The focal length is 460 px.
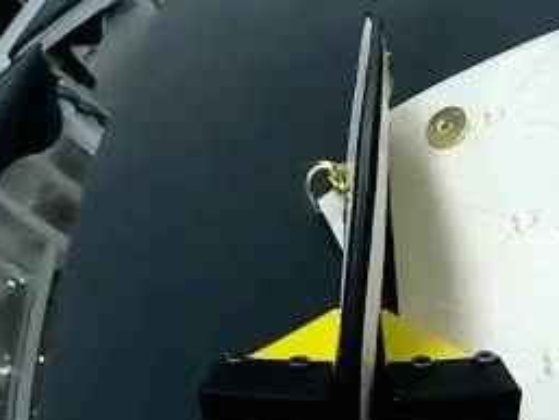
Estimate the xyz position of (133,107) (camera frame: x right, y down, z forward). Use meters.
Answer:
(-0.148, -0.098, 0.439)

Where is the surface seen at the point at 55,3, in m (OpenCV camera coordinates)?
(-0.720, -0.598, 1.201)

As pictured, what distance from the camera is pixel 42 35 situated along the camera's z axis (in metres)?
1.153

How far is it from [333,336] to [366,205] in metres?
0.032

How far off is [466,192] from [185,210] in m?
0.202

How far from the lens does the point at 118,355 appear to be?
0.903 feet

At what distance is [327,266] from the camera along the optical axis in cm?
22.7

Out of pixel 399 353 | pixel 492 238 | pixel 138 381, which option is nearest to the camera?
pixel 399 353

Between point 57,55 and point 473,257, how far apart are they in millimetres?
1449

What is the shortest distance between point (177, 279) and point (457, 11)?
0.821ft

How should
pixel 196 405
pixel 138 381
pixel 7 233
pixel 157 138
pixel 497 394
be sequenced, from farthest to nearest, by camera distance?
1. pixel 7 233
2. pixel 157 138
3. pixel 138 381
4. pixel 196 405
5. pixel 497 394

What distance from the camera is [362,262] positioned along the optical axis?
10.1cm

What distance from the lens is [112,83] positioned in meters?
2.457

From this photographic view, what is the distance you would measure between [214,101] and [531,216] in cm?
27.9

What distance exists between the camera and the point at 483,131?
158 mm

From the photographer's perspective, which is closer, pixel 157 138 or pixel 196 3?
pixel 157 138

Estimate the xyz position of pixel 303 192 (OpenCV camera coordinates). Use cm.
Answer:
(1.3, -1.0, 26.0)

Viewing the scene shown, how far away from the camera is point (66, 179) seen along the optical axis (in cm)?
186.5

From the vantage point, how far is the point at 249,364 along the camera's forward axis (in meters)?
0.094

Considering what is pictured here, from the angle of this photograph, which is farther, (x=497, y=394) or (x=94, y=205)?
(x=94, y=205)

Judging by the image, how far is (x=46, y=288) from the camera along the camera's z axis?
1.661m

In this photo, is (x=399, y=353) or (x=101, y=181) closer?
(x=399, y=353)

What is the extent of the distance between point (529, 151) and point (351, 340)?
0.098 meters
